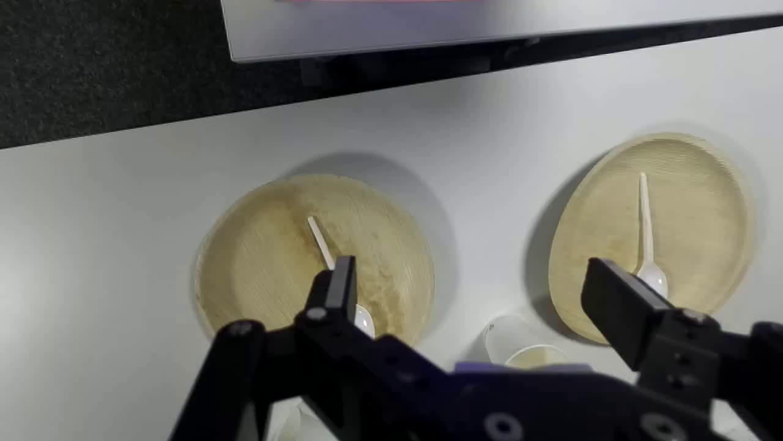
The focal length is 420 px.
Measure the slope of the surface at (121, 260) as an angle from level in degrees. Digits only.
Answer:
0
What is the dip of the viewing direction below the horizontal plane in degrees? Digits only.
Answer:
75
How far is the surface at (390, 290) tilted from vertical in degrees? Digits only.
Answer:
85
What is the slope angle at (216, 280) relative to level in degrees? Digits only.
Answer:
37
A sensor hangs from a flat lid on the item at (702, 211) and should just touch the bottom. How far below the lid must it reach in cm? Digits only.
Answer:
1.5
